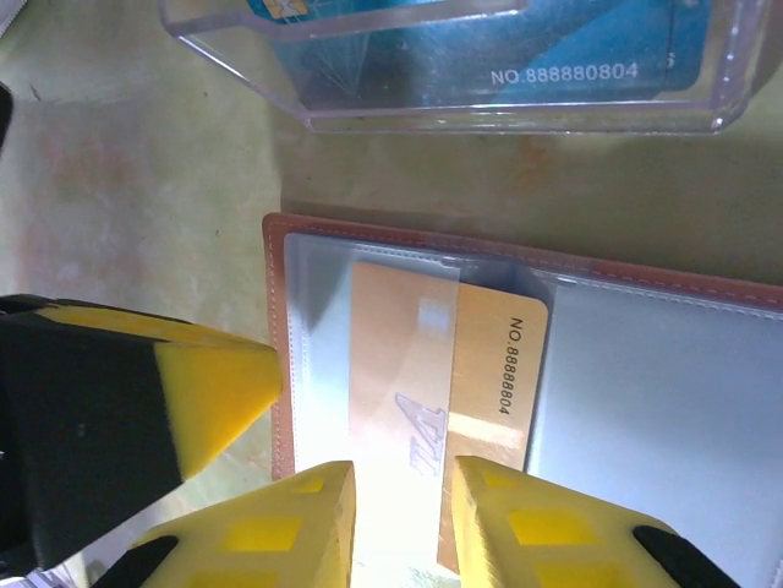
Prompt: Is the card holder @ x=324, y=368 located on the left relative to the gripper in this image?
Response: yes

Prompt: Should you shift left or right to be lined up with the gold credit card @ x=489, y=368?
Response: right

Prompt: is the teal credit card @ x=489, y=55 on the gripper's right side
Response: yes

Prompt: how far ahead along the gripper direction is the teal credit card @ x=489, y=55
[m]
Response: 0.036

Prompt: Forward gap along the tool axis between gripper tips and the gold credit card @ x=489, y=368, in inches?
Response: 1.1

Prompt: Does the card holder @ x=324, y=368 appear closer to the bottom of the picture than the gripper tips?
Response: no

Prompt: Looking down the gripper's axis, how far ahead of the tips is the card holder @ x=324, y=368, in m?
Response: 0.055

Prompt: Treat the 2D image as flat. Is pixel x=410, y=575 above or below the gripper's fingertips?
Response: below

